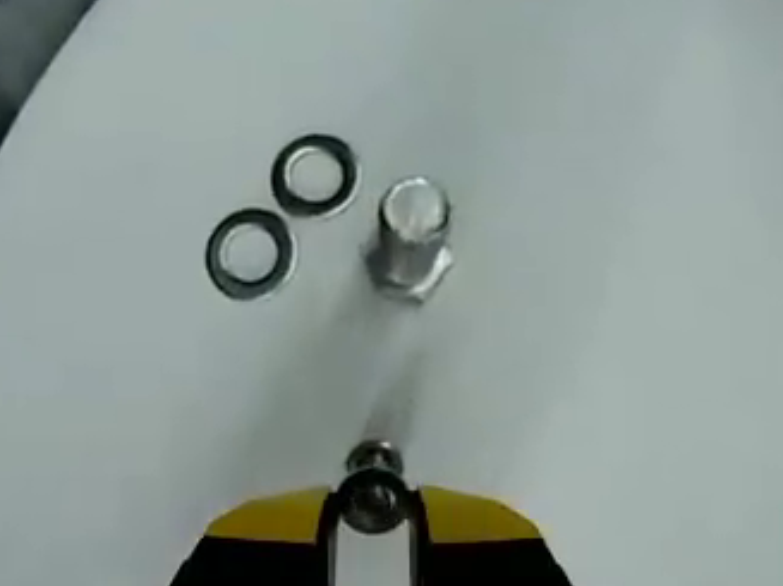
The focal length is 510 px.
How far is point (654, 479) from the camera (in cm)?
17.0
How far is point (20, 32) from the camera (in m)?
0.21
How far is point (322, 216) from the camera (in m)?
0.20
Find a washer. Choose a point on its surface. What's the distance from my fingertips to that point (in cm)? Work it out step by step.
Where the fingertips would meet: pixel (396, 475), depth ~ 12.8 cm
Washer: pixel (314, 144), depth ~ 20.1 cm
Ahead = object depth - fingertip depth = 20.1 - 12.8 = 7.3 cm
Right of the fingertips ~ -2.7 cm
Down from the fingertips ~ -10.6 cm
Straight-line distance = sqrt(ahead**2 + right**2 + down**2) = sqrt(7.3**2 + (-2.7)**2 + (-10.6)**2) = 13.2 cm
